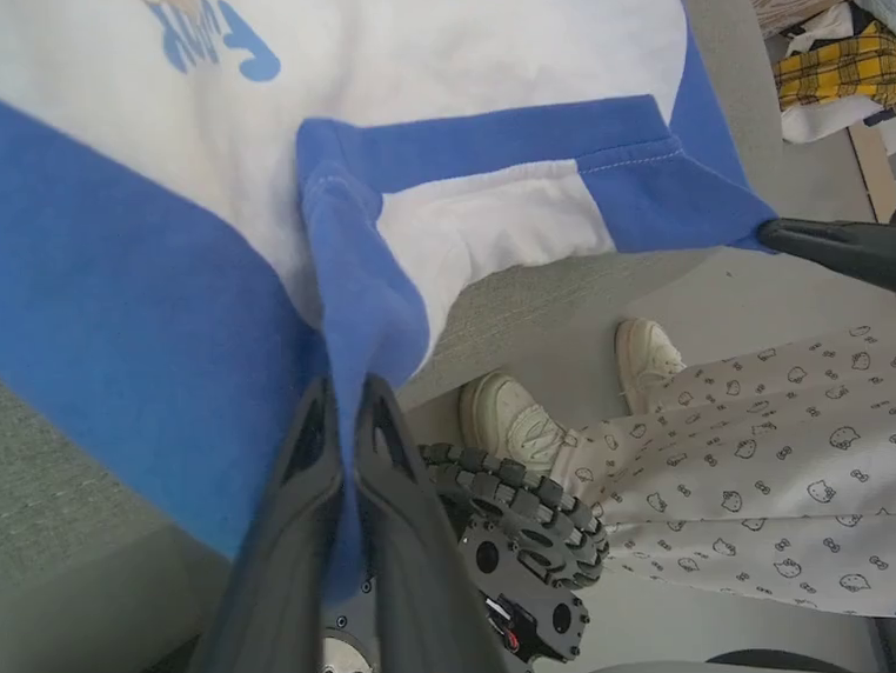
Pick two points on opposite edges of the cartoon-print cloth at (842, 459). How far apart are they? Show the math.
True span ≈ 22.9 cm
Endpoints: (833, 610), (850, 328)
Span in pixels = √((850 − 833)² + (610 − 328)²) = 283 px
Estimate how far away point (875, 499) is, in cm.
40.1
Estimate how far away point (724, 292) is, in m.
1.12
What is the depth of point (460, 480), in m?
0.51
